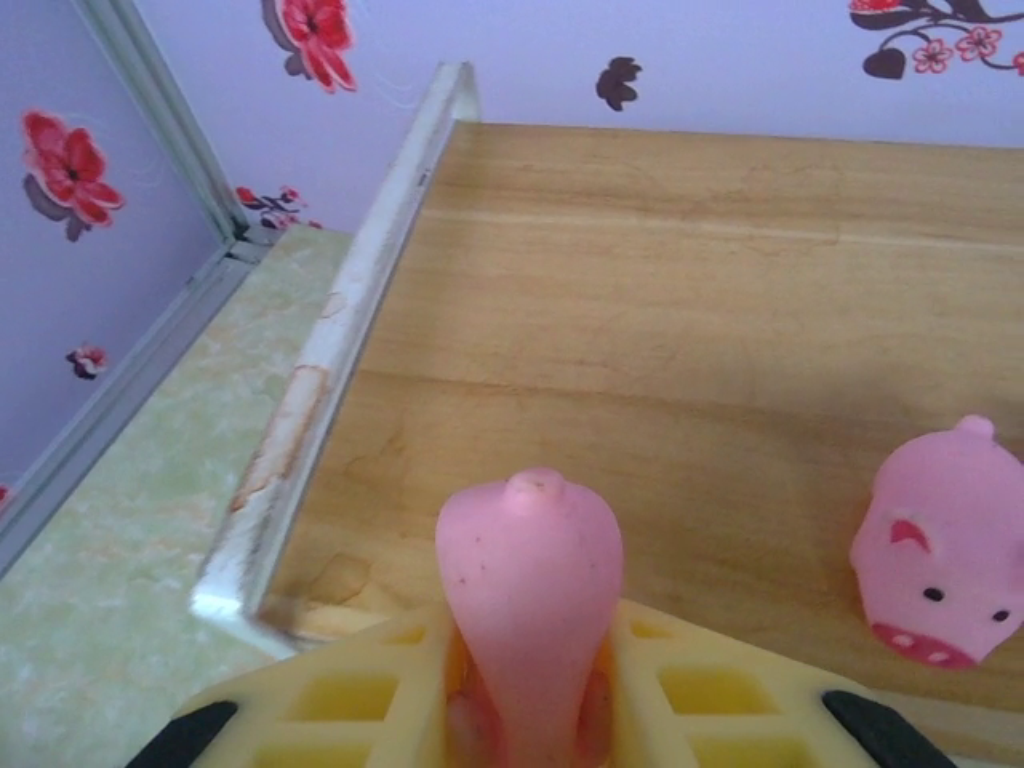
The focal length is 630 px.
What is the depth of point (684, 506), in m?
0.151
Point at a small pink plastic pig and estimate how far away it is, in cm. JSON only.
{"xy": [936, 556], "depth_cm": 11.4}
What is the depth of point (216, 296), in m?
0.703
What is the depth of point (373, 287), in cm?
17.0
